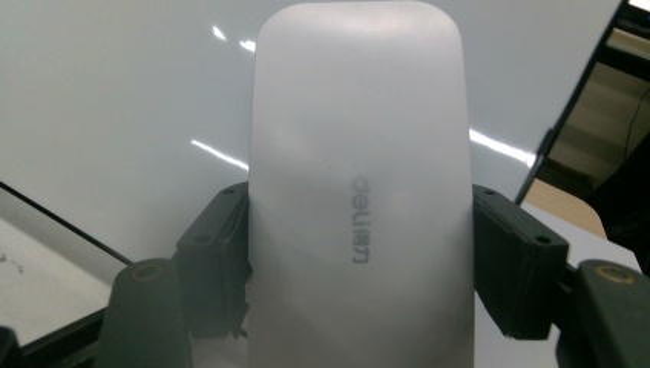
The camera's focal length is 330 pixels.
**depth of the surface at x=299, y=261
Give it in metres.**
Approximately 0.083 m.

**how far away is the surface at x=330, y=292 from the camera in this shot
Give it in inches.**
Approximately 3.2 in.

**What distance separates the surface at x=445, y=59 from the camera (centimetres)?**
Approximately 8.9 cm.

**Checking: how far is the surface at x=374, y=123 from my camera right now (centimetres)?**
Approximately 8.5 cm.

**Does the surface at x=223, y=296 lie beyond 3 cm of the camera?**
Yes.

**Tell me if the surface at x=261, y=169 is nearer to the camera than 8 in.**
Yes.

